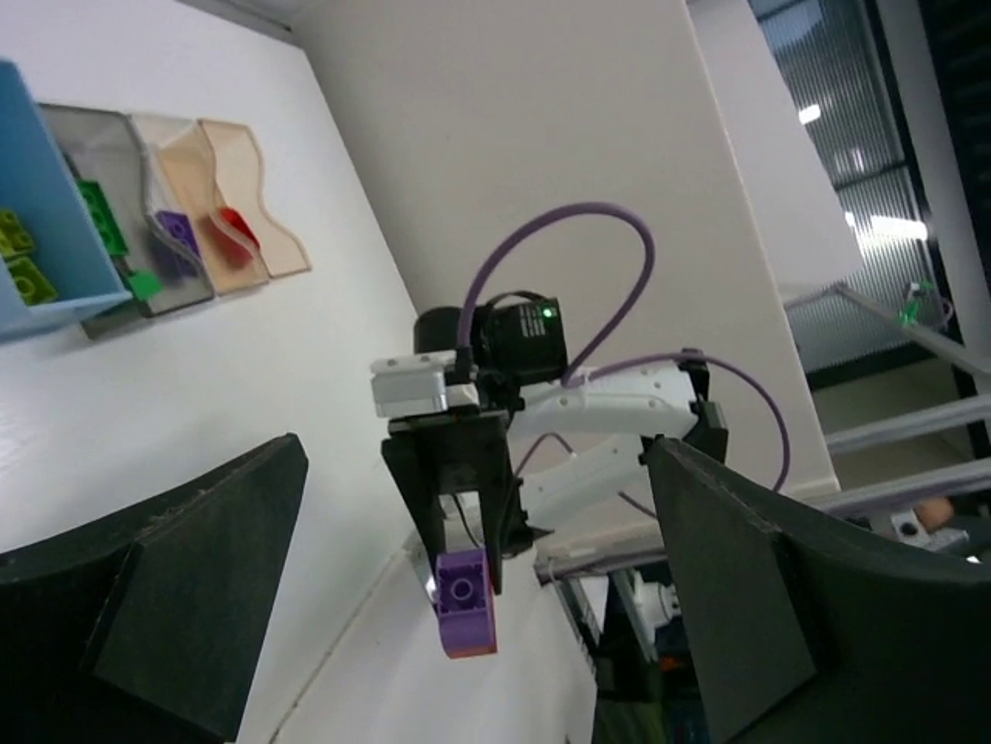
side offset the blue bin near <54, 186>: 0.295m left.
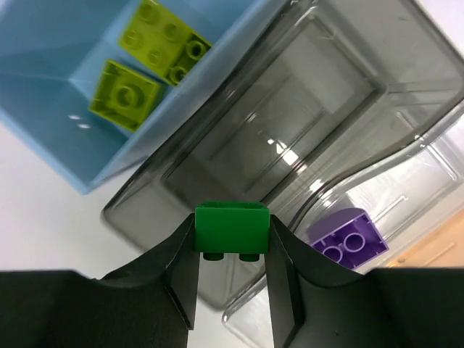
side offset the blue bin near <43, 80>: 0.106m left.
